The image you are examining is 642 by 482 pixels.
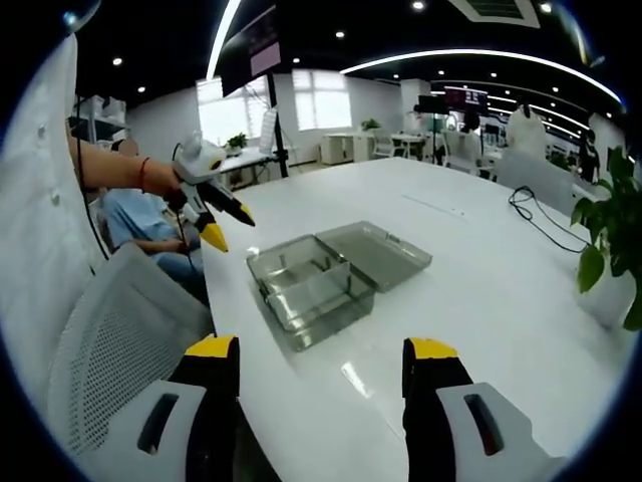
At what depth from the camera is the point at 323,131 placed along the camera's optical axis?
4.97 meters

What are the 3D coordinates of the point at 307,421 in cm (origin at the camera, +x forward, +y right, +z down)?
(14.5, -1.3, 16.0)

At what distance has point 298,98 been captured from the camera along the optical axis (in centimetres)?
433.6

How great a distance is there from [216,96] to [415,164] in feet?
16.17

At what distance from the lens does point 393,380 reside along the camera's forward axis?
0.567 ft

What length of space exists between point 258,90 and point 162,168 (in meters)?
5.17

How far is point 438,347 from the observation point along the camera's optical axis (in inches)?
4.54

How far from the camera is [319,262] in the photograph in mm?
345

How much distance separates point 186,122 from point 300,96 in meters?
2.84

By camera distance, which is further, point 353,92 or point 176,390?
point 353,92

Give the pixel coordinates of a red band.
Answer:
[141, 173]

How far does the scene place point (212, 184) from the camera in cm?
33.5

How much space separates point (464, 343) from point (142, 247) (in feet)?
4.25

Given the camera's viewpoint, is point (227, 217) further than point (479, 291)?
Yes

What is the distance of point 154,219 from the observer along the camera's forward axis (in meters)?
0.96

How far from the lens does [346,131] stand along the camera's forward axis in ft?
17.24

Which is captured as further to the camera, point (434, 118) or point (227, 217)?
point (434, 118)

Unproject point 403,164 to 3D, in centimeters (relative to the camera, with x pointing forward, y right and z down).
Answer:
(103.5, 44.5, -44.3)
